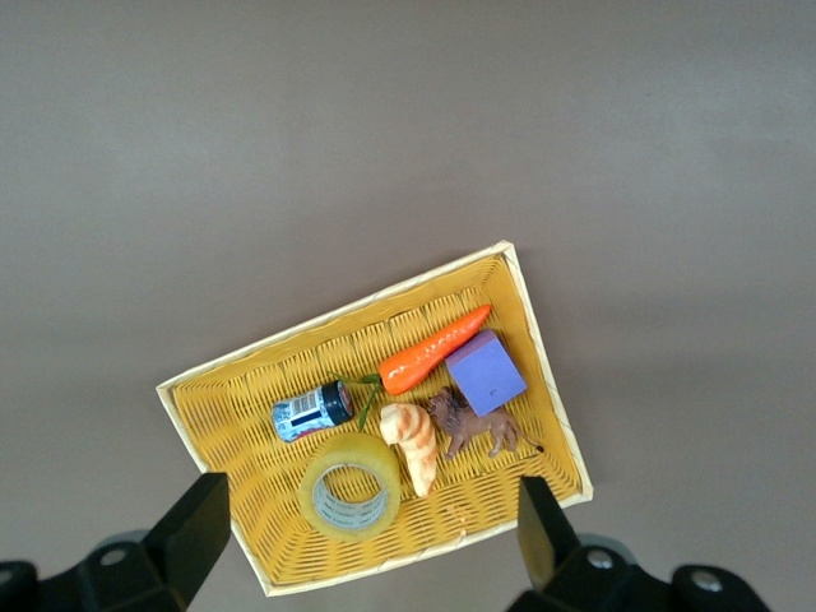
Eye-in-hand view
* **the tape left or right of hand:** left
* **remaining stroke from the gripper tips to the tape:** 371mm
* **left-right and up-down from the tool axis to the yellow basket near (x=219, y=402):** left by 203mm; down by 93mm
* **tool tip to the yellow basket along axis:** 389mm
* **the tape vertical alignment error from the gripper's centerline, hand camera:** down by 228mm
